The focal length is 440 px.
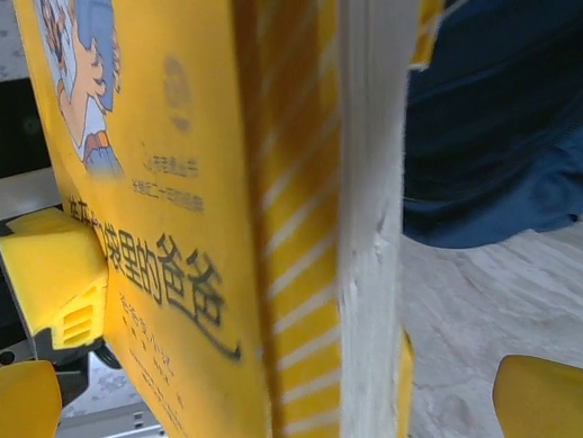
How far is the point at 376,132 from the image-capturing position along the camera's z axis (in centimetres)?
4.8

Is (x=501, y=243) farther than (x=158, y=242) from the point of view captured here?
Yes

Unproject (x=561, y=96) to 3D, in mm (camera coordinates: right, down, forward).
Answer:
(135, -61, 223)

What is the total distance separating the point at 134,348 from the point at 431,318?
0.30 metres

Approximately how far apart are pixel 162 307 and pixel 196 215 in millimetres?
38

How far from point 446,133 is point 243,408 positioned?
0.870ft

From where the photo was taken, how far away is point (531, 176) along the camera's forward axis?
232 millimetres

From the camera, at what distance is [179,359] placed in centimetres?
9.4

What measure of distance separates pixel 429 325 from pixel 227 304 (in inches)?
13.97

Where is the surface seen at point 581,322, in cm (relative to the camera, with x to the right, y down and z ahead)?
(17.3, 6.2, 26.9)

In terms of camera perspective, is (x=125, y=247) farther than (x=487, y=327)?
No

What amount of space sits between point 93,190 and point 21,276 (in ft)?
0.15

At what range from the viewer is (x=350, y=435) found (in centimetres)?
6.2

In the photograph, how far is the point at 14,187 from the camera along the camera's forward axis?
7.59 inches

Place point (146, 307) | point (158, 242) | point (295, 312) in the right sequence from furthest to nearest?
point (146, 307)
point (158, 242)
point (295, 312)

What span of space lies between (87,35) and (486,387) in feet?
1.14

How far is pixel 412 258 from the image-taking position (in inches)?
15.97

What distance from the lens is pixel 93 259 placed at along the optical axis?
5.32 inches

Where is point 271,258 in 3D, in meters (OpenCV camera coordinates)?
(-0.002, 0.005, 0.053)

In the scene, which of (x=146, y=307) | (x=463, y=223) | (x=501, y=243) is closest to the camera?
(x=146, y=307)

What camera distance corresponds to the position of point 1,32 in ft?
2.09

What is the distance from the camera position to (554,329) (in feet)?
0.93
